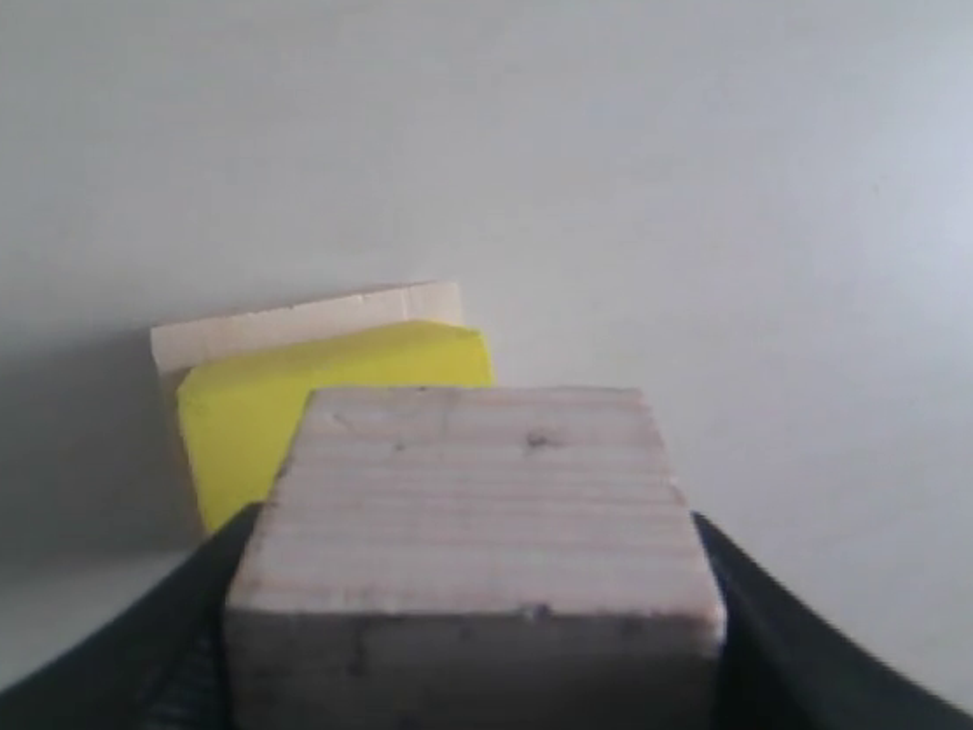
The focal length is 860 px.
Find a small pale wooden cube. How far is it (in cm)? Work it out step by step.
Position in the image: (474, 612)
Edge pixels: (229, 593), (717, 593)
Span in the image = 717 - 229 = 488 px
True span ≈ 4.6 cm
Depth = focal length · true span / span in the image = 860 · 4.6 / 488 = 8.1 cm
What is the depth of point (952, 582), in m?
0.37
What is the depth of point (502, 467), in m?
0.10
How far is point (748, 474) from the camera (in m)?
0.34
